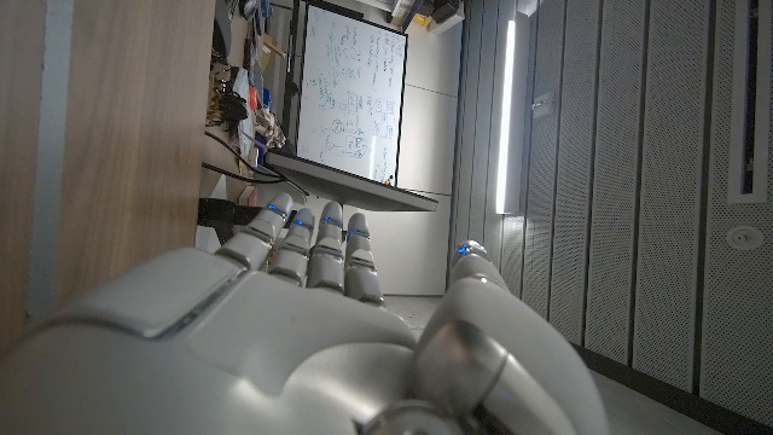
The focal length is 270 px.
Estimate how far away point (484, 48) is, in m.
2.215
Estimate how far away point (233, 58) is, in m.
0.711
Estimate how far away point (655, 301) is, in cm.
107.9
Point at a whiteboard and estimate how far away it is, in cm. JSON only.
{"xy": [353, 50], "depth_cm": 199.2}
